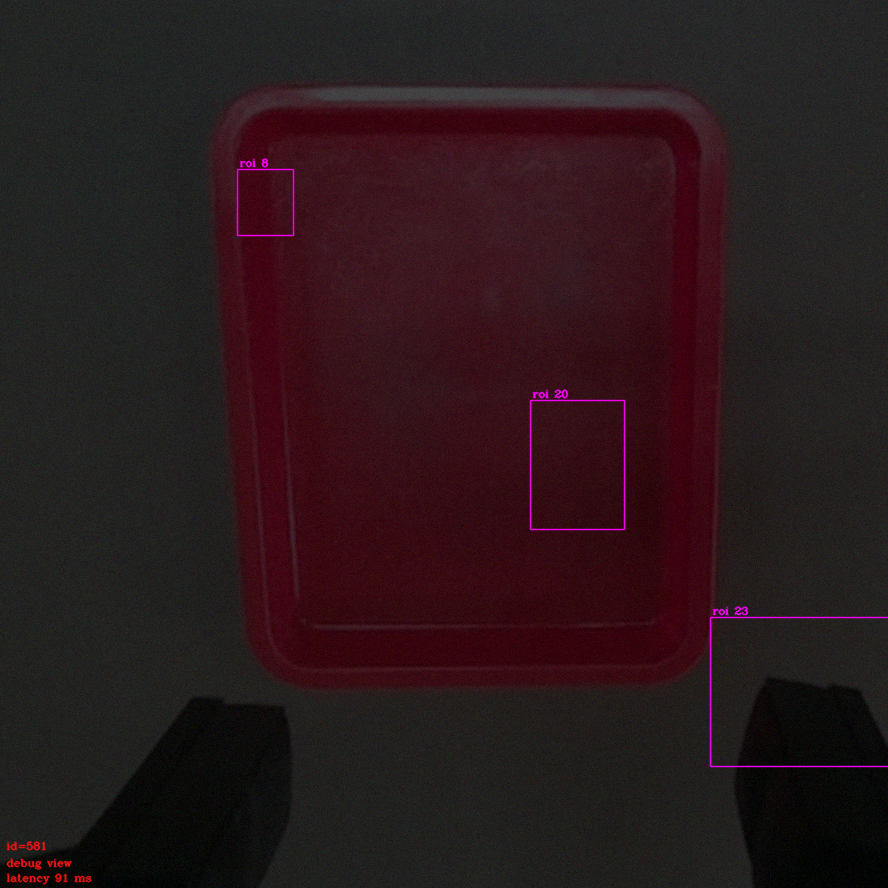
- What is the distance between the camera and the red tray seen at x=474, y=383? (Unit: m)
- From the viewpoint of this photo, the red tray seen at x=474, y=383 is 0.578 meters away.
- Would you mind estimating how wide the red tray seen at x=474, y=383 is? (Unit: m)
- The real width of the red tray seen at x=474, y=383 is roughly 0.264 meters.
